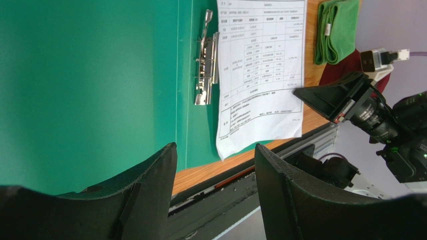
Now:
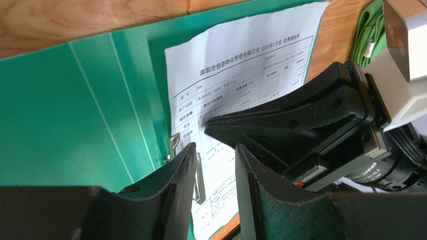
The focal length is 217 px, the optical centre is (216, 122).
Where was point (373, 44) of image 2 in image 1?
[329, 24]
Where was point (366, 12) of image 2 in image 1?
[322, 5]
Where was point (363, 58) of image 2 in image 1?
[325, 36]
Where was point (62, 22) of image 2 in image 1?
out of view
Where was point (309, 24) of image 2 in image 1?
out of view
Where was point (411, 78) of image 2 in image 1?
out of view
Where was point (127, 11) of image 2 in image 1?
out of view
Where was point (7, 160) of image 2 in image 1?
out of view
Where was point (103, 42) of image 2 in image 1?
out of view
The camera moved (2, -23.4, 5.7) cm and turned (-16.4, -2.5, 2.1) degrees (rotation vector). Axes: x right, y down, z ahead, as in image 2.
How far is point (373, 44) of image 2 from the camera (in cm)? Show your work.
In image 1: (329, 24)
Lens distortion: small
Corrected for the turn = (329, 24) rotated by (16.4, 2.5, -2.1) degrees = (361, -75)
Disparity in y = -75 − 44 = -119 px
Pixels from centre = -75 − 122 = -197 px
Depth = (focal length × move down − pixels from centre × move ahead) ÷ disparity = (217 × (-23.4) − (-197) × 5.7) ÷ (-119) = (-5077.8 − (-1122.9)) ÷ (-119) = -3954.9 ÷ (-119) = 33.2 cm
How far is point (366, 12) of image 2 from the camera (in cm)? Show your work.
In image 1: (322, 5)
Lens distortion: small
Corrected for the turn = (322, 5) rotated by (16.4, 2.5, -2.1) degrees = (355, -104)
Disparity in y = -104 − 12 = -116 px
Pixels from centre = -104 − 122 = -226 px
Depth = (focal length × move down − pixels from centre × move ahead) ÷ disparity = (217 × (-23.4) − (-226) × 5.7) ÷ (-116) = (-5077.8 − (-1288.2)) ÷ (-116) = -3789.6 ÷ (-116) = 32.7 cm
